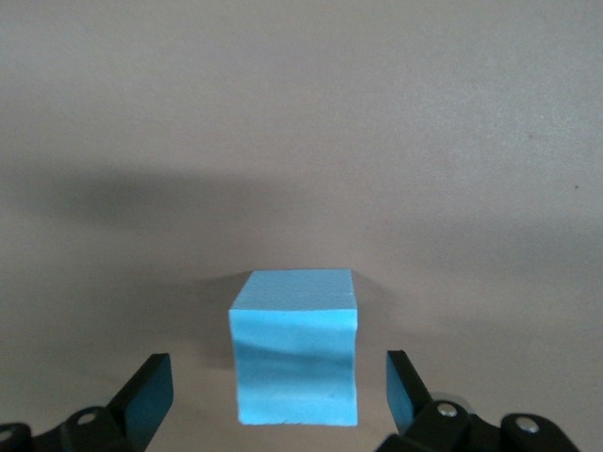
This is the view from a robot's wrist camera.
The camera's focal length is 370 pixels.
The depth of the blue block at (296, 349) is 16cm.
The distance of the blue block at (296, 349) from the spot at pixel (439, 234) is about 11cm.
The distance between the lens and the spot at pixel (322, 276) is 20cm.
Measured from the camera, the spot at pixel (206, 92) is 20cm away.
